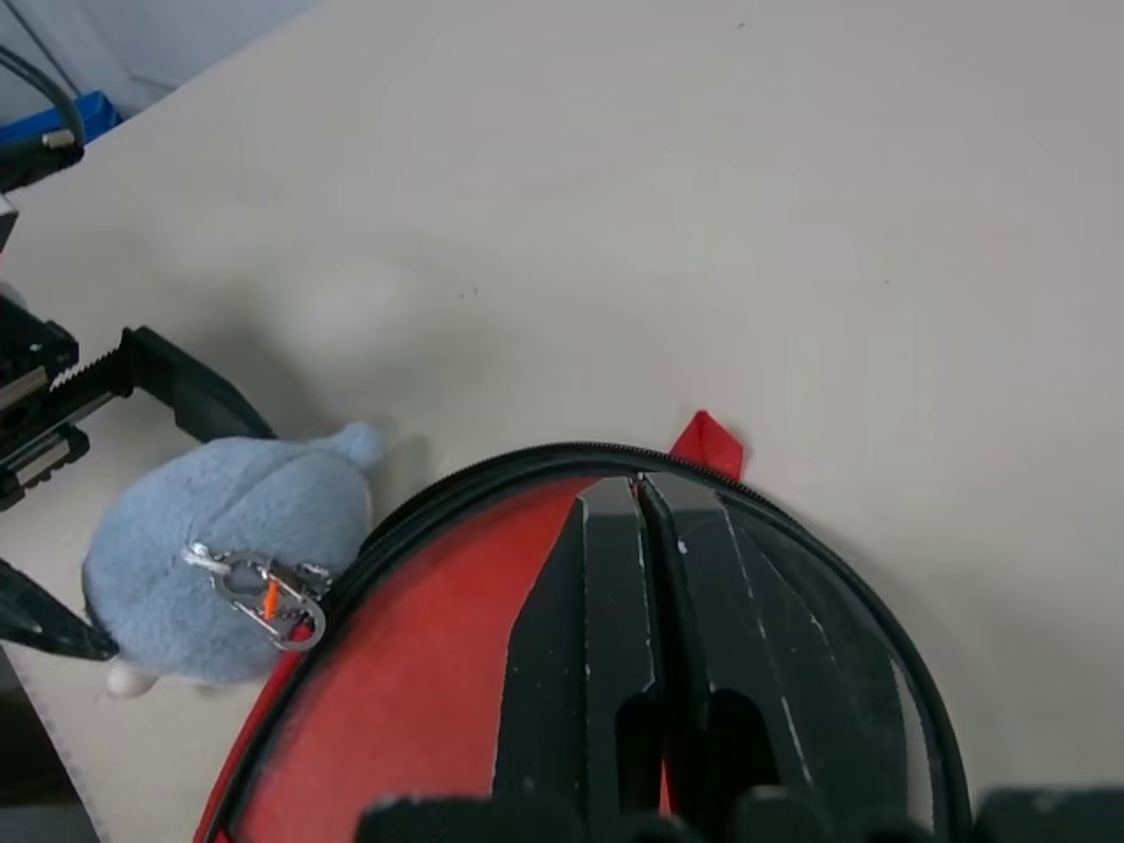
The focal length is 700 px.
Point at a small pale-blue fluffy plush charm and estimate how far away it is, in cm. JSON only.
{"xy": [287, 501], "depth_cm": 20.4}
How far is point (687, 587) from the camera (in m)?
0.069
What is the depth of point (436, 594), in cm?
21.0
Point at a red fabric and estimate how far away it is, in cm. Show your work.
Location: (705, 443)
Edges: (684, 431), (746, 456)
Apparent span = sqrt((746 - 684)^2 + (456 - 431)^2) = 67 px
Actual span ≈ 2.2 cm
Depth = focal length * actual span / apparent span = 700 * 2.2 / 67 = 23.0 cm
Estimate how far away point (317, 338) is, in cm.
31.2
